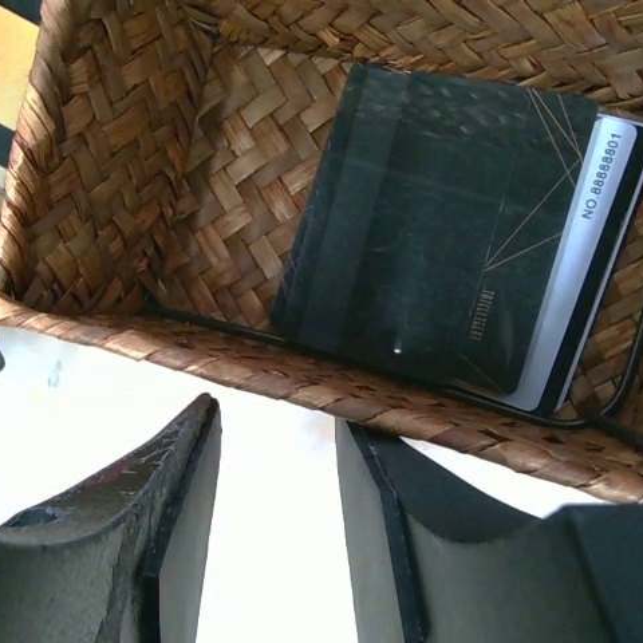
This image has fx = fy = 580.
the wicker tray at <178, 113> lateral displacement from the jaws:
left 3.3 cm
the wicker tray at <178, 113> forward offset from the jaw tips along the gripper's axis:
8.8 cm
